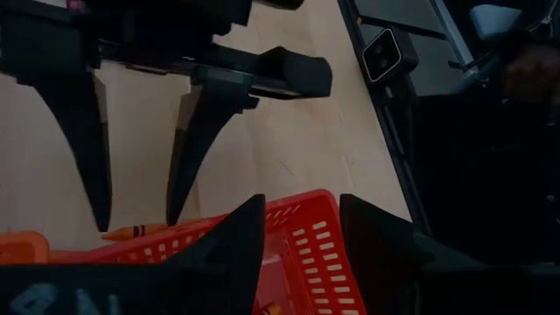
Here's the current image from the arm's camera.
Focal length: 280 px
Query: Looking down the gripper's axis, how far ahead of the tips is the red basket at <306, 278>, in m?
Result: 0.072 meters
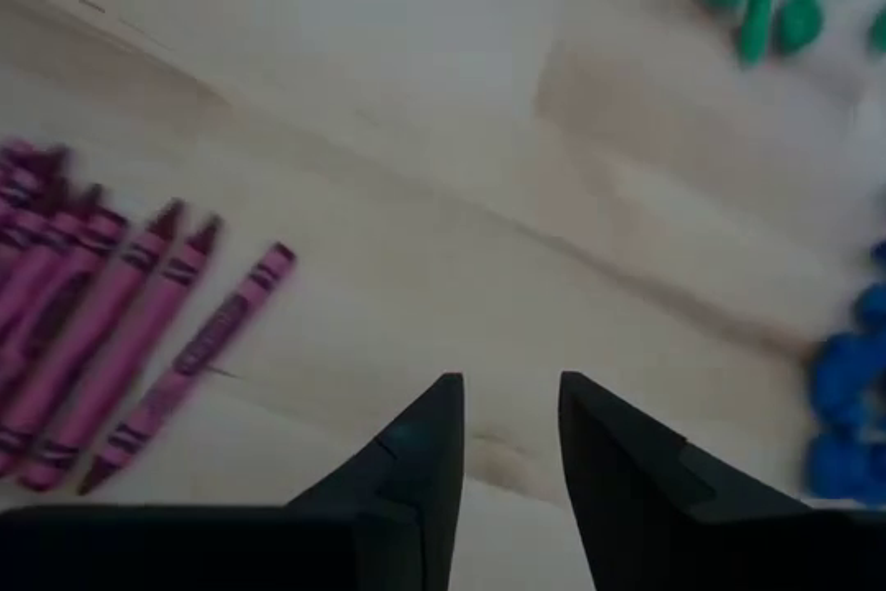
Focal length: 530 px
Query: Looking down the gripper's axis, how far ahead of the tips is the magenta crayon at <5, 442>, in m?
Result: 0.029 meters
